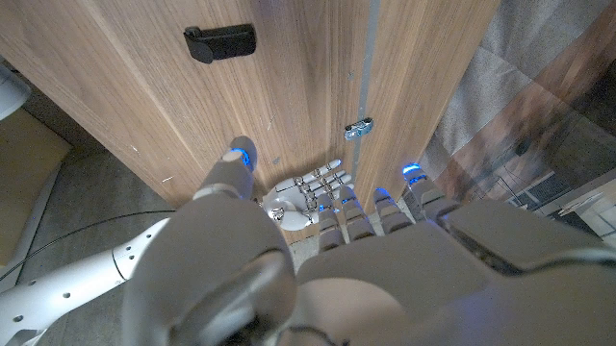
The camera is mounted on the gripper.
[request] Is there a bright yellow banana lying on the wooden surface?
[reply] No, there isn't.
[request] how long is the item near (220, 42) actually, not in the image
Roughly is fine.
[reply] I'd say 3 inches.
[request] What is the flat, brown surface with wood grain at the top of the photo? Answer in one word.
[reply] Table
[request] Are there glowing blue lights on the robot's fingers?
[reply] Yes, there are.
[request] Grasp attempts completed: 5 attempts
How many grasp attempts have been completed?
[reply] 5 attempts
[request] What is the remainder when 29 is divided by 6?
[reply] 5
